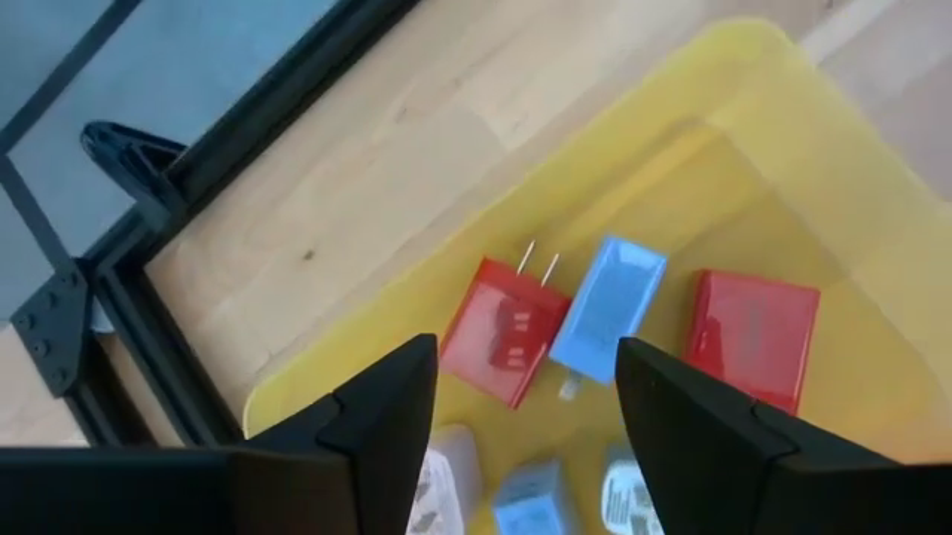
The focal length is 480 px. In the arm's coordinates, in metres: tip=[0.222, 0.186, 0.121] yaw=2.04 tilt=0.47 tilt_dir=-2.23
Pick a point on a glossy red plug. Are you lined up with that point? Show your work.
Glossy red plug: pixel (510, 314)
Spot straight below the gripper: (552, 335)
Offset right in the picture: about -0.019 m
Offset up in the picture: about 0.009 m
Picture right, in the arm's axes = (cos(yaw), sin(yaw)) = (cos(2.04), sin(2.04)) = (-0.452, 0.892)
Picture up, in the arm's axes = (-sin(yaw), cos(yaw)) = (-0.892, -0.452)
Move = offset right * picture right + offset up * picture up = -0.019 * (-0.452, 0.892) + 0.009 * (-0.892, -0.452) = (0.001, -0.021) m
New position = tip + move = (0.222, 0.186) + (0.001, -0.021) = (0.223, 0.165) m
Length of the move = sqrt(0.001^2 + (-0.021)^2) = 0.021 m
Lined up (within 0.02 m)? 0.021 >= 0.02, so no
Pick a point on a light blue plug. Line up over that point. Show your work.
Light blue plug: pixel (626, 272)
Spot straight below the gripper: (552, 335)
Offset right in the picture: about 0.029 m
Offset up in the picture: about 0.024 m
Picture right, in the arm's axes = (cos(yaw), sin(yaw)) = (cos(2.04), sin(2.04)) = (-0.452, 0.892)
Picture up, in the arm's axes = (-sin(yaw), cos(yaw)) = (-0.892, -0.452)
Move = offset right * picture right + offset up * picture up = 0.029 * (-0.452, 0.892) + 0.024 * (-0.892, -0.452) = (-0.035, 0.015) m
New position = tip + move = (0.222, 0.186) + (-0.035, 0.015) = (0.187, 0.201) m
Length of the move = sqrt((-0.035)^2 + 0.015^2) = 0.038 m
Lined up to begin with (within 0.02 m)? 0.038 >= 0.02, so no
